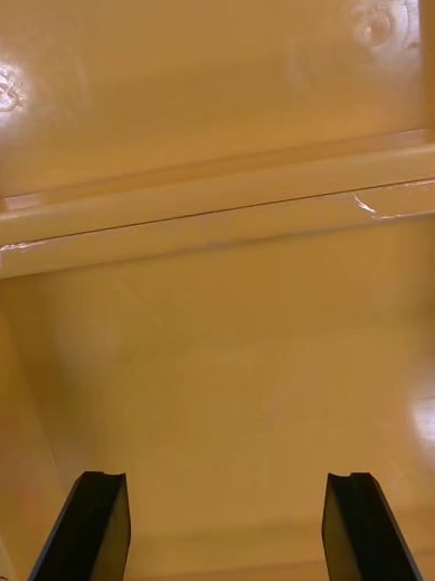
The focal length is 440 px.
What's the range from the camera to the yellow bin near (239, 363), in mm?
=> 292 mm
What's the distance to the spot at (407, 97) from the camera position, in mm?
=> 237 mm
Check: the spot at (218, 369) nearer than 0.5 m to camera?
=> yep
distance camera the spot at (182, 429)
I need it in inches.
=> 12.2 in
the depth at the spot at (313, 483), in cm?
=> 32.2 cm
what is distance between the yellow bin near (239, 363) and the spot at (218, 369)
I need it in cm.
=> 1.5 cm
